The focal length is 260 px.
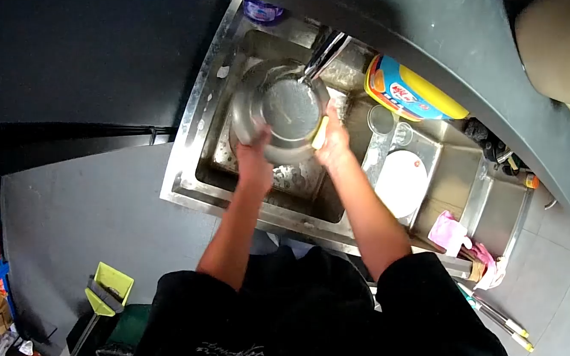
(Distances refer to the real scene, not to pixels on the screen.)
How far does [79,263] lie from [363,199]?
5.327ft

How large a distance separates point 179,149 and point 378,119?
20.14 inches

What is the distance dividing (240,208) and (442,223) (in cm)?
76.4

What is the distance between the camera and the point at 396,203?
3.278 ft

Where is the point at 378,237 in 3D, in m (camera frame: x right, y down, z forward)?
(0.164, 0.103, 0.435)

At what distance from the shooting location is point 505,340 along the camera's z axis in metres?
0.66

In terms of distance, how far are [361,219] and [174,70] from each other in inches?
19.81

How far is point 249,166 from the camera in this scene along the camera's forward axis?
48.4 cm

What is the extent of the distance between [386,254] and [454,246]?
1.937 feet

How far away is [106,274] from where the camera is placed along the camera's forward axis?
1.26m

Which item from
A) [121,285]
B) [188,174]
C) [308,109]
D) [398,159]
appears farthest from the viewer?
[121,285]

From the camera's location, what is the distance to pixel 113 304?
3.994 ft

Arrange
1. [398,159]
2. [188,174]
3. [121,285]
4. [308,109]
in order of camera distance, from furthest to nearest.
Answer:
[121,285] > [398,159] > [188,174] > [308,109]

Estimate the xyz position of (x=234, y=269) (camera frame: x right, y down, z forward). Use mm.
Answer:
(-87, 157, 427)

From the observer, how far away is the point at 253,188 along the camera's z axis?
1.567 ft

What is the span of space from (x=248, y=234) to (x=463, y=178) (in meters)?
0.83

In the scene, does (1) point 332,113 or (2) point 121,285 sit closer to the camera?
(1) point 332,113

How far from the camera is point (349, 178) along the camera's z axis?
49.0cm

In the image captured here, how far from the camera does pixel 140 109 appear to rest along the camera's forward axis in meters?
0.49

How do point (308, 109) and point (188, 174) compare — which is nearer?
point (308, 109)

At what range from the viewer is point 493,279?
863 mm

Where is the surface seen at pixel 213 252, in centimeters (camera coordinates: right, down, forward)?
(-12.1, 12.5, 42.3)
